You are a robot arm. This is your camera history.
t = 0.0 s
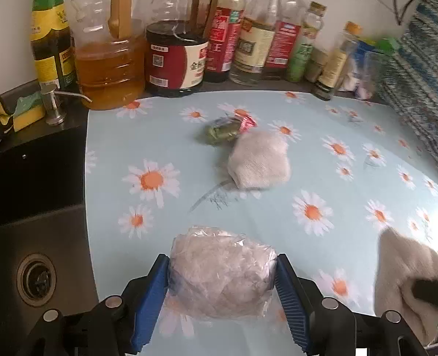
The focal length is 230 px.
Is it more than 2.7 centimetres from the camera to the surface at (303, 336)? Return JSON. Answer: {"answer": true}
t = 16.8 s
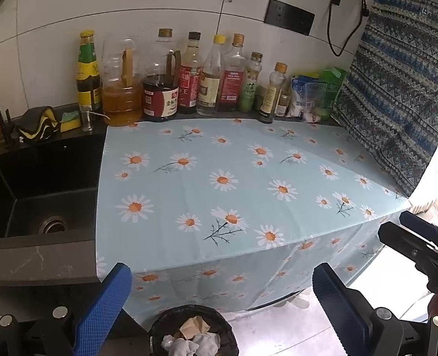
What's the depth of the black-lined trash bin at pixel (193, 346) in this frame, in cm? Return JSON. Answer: {"answer_cm": 49.3}
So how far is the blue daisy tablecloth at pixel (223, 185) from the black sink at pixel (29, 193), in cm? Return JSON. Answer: {"answer_cm": 63.4}
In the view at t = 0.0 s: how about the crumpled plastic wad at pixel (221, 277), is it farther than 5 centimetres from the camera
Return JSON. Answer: {"answer": true}
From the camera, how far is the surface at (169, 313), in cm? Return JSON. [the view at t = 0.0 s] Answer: {"answer_cm": 16.9}
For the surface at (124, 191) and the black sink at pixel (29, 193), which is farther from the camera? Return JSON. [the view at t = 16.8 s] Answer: {"answer": "black sink at pixel (29, 193)"}
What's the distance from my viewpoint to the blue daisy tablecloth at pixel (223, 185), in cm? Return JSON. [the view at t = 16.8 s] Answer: {"answer_cm": 45.7}
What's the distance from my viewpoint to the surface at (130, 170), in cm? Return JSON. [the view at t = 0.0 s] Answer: {"answer_cm": 25.4}
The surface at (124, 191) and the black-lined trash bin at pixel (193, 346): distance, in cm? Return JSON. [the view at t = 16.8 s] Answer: {"answer_cm": 45.9}
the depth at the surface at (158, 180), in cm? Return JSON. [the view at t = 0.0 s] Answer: {"answer_cm": 25.2}
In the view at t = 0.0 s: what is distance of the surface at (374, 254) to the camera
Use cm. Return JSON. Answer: {"answer_cm": 23.7}
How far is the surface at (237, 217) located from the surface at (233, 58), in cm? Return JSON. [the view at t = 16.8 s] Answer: {"answer_cm": 46.0}
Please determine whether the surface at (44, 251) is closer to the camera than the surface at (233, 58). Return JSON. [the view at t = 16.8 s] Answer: {"answer": true}
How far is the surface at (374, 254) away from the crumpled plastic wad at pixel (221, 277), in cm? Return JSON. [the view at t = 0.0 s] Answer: {"answer_cm": 25.9}
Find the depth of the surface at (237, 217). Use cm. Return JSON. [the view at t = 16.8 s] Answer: {"answer_cm": 40.5}
